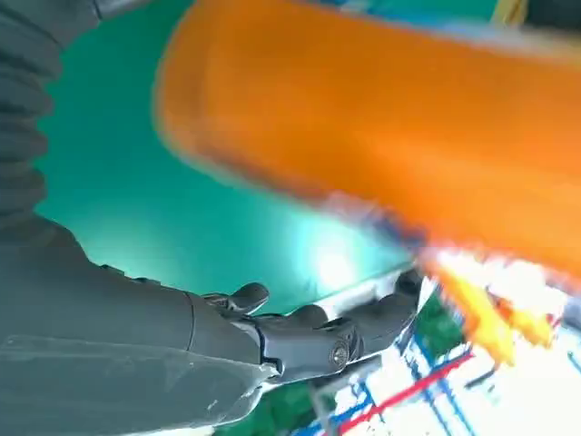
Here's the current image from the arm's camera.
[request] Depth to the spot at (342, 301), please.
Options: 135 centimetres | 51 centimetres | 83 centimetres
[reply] 83 centimetres
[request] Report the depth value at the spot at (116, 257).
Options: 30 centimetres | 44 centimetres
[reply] 44 centimetres
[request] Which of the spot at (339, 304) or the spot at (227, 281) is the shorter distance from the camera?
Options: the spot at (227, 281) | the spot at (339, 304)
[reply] the spot at (227, 281)
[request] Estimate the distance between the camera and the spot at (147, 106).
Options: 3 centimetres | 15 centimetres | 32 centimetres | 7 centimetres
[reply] 32 centimetres
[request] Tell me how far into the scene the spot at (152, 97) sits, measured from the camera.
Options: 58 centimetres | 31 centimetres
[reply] 31 centimetres
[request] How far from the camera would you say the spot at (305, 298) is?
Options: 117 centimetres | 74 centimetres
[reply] 74 centimetres
